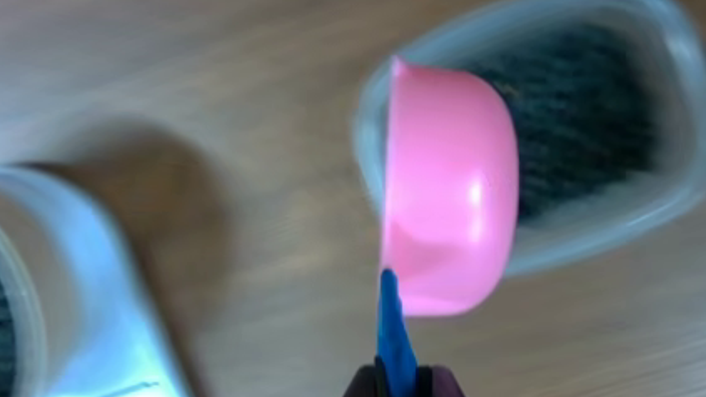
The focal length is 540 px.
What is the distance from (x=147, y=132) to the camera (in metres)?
0.352

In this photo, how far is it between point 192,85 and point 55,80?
0.089 meters

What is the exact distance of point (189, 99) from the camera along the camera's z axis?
0.346 metres

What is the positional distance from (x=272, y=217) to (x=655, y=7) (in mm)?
239

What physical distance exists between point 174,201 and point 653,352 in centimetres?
31.4

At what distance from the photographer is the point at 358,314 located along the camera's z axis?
0.343 m

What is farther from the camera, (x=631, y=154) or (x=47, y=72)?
(x=47, y=72)

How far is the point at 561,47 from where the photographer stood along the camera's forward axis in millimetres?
264

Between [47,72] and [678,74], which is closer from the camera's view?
[678,74]

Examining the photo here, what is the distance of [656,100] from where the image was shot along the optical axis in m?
0.256

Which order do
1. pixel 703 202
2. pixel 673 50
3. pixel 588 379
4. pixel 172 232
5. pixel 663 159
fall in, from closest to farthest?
pixel 673 50, pixel 663 159, pixel 703 202, pixel 588 379, pixel 172 232

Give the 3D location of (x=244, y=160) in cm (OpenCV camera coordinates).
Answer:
(-6.6, -2.3, 34.4)

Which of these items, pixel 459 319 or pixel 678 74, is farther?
pixel 459 319

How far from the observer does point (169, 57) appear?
13.57 inches

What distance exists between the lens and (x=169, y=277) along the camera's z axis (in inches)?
14.21

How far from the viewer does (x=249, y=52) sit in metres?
0.336

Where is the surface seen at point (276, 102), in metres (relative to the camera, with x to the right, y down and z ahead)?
(-0.046, -0.059, 0.337)

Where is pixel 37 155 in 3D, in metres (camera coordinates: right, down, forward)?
(-0.201, -0.027, 0.366)

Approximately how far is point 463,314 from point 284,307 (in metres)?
0.113

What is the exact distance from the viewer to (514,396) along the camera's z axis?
13.14 inches

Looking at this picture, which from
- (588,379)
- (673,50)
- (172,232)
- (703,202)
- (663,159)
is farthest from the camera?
(172,232)

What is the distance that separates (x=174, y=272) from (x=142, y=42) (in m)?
0.146

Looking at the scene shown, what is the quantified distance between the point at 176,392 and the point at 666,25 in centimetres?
34.1
